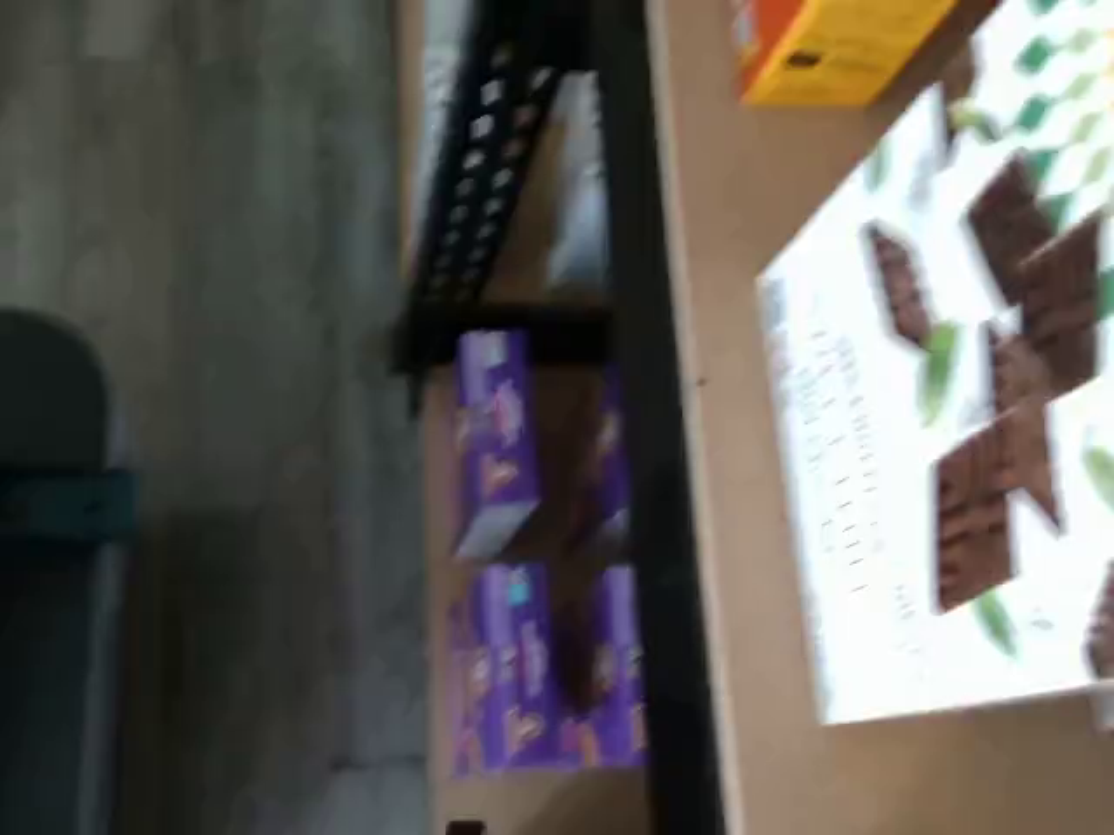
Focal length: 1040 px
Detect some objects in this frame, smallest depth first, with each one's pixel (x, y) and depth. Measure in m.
yellow orange box: [817, 53], 0.341 m
dark gray plastic object: [61, 604], 0.634 m
purple box: [512, 694], 0.728 m
purple box: [615, 733], 0.762 m
purple box: [496, 447], 0.784 m
purple box: [606, 487], 0.856 m

